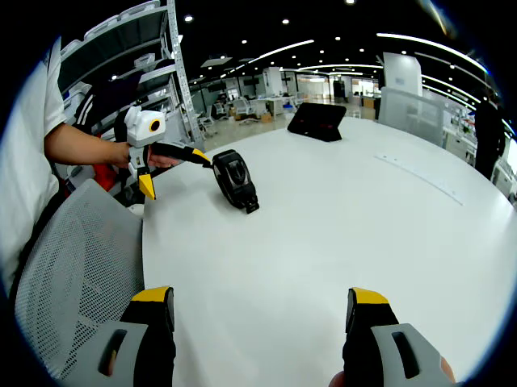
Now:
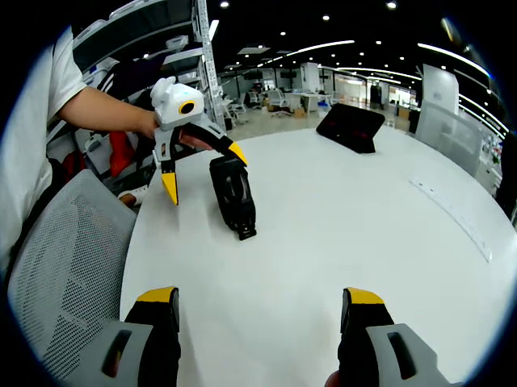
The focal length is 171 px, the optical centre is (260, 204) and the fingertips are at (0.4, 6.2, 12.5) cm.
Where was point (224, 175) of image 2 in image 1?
[229, 163]
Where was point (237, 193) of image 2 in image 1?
[241, 176]
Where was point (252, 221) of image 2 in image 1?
[254, 199]
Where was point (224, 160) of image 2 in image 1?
[226, 153]
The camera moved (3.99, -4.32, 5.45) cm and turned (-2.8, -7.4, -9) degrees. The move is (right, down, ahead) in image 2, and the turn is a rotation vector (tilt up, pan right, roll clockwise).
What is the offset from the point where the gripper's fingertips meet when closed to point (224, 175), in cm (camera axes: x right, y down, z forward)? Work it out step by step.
Match in image 1: (229, 163)
Lens distortion: small
With the camera's turn undone = (229, 163) rotated by (2.8, 7.4, 9) degrees = (258, 152)
Parallax in x = 258 - 224 = 34 px
Pixels from centre = 258 - 260 = -2 px
Depth = (focal length × move right - pixels from centre × move ahead) / parallax = (171 × 3.99 - (-2) × 5.45) / 34 = (682.29 - (-10.9)) / 34 = 693.19 / 34 = 20.4 cm
Right of the camera ≈ -4.4 cm
Down from the camera ≈ -3.6 cm
From the fingertips = (right, down, depth) - fingertips = (-4.4, -3.6, 20.4) - (0.4, 6.2, 12.5) = (-4.8, -9.8, 7.9) cm
Between the fingers? no
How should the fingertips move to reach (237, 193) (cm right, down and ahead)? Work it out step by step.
Match in image 1: (241, 176)
Lens distortion: small
With the camera's turn undone = (241, 176) rotated by (2.8, 7.4, 9) degrees = (268, 167)
Parallax in x = 268 - 237 = 31 px
Pixels from centre = 268 - 260 = 8 px
Depth = (focal length × move right - pixels from centre × move ahead) / parallax = (171 × 3.99 - 8 × 5.45) / 31 = (682.29 - 43.6) / 31 = 638.69 / 31 = 20.6 cm
Right of the camera = (x - centre x) × depth / focal length = (237 - 260) × 20.6 / 171 = -2.8 cm
Down from the camera = (y - centre y) × depth / focal length = (193 - 204) × 20.6 / 171 = -1.3 cm
From the fingertips = (right, down, depth) - fingertips = (-2.8, -1.3, 20.6) - (0.4, 6.2, 12.5) = (-3.2, -7.5, 8.1) cm
Between the fingers? no
